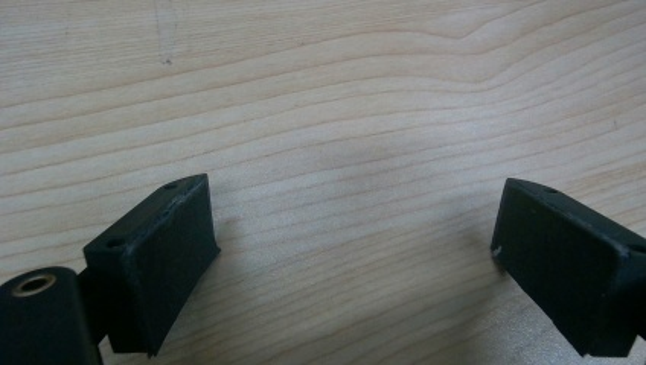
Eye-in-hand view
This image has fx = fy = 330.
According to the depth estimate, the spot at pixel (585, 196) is 4.2 inches from the camera.
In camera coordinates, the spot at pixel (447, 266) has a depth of 3.8 inches.
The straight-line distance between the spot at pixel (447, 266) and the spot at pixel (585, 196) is 2.1 inches.
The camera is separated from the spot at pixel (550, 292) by 2.8 inches.
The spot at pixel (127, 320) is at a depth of 2.4 inches.
